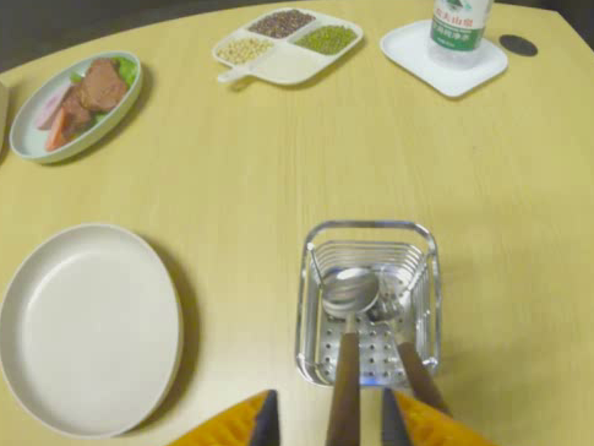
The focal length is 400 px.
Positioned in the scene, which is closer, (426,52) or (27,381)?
(27,381)

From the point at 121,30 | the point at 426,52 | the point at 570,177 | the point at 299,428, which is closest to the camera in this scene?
the point at 299,428

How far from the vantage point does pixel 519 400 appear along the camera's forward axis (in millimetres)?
261

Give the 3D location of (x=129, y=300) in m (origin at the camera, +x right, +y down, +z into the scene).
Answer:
(-0.153, 0.077, 0.335)

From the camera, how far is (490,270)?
1.044 ft

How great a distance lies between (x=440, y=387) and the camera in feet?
0.914

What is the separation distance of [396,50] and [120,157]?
0.358 m

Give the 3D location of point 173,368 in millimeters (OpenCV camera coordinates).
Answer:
(-100, 128, 287)

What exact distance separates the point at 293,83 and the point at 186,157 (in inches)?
5.88

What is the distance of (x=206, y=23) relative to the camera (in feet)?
1.795

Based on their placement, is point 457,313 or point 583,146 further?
point 583,146

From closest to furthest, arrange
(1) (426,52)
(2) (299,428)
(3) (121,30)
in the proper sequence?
(2) (299,428) < (1) (426,52) < (3) (121,30)

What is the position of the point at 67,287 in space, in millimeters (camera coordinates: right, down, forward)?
(-230, 68, 349)

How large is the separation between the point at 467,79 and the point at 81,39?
2.384ft

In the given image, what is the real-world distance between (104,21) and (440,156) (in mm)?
687

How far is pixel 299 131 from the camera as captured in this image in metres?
0.409

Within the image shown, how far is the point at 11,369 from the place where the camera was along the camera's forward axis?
30.0 cm

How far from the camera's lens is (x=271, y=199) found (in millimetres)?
378

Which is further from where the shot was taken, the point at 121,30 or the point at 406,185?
the point at 121,30

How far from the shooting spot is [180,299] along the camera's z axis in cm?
34.4

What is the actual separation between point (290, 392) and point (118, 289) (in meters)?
0.188

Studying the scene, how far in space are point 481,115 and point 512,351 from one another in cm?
28.2

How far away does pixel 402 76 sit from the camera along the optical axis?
42.9 cm
